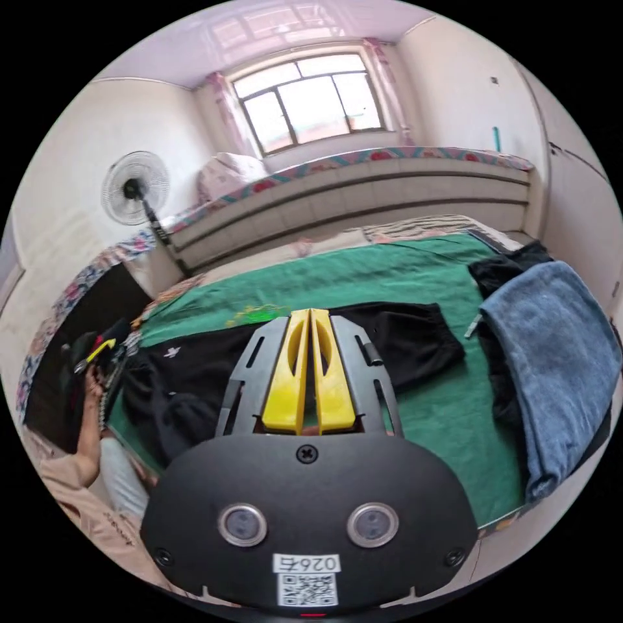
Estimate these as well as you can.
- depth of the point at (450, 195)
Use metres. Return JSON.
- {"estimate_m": 1.073}
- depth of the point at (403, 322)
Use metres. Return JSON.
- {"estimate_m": 0.382}
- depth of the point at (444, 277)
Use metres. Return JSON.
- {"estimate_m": 0.441}
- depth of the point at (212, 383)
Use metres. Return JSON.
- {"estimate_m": 0.430}
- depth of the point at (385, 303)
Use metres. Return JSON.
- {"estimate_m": 0.431}
